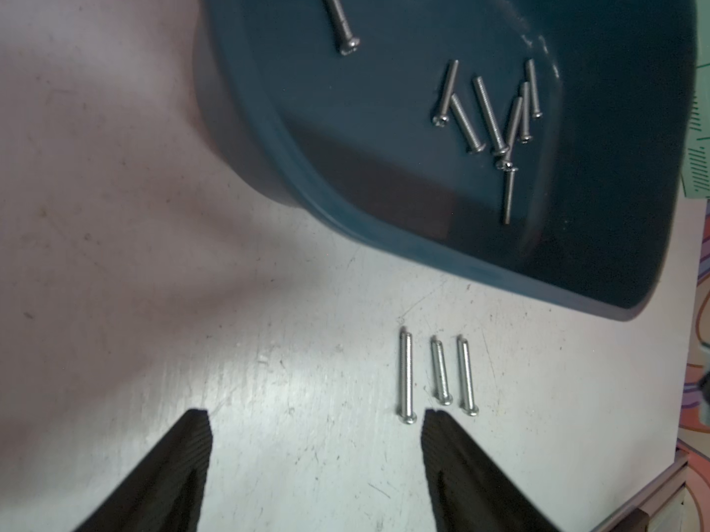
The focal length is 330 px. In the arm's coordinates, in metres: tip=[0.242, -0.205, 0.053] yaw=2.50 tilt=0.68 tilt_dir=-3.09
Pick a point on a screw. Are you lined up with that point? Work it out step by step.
Screw: at (443, 396)
Going straight down, the gripper lands at: (256, 373)
Gap right in the image ≈ 0.105 m
Gap up in the image ≈ -0.034 m
Image right, in the arm's axes = (cos(yaw), sin(yaw)) = (cos(2.50), sin(2.50)) = (-0.801, 0.598)
Image up, in the arm's axes = (-sin(yaw), cos(yaw)) = (-0.598, -0.801)
Move = gap right × image right + gap up × image up = 0.105 × (-0.801, 0.598) + (-0.034) × (-0.598, -0.801) = (-0.064, 0.090) m
New position = tip + move = (0.242, -0.205) + (-0.064, 0.090) = (0.178, -0.115) m
Length of the move = √((-0.064)² + 0.090²) = 0.110 m
Lined up (within 0.02 m)? 0.110 ≥ 0.02, so no
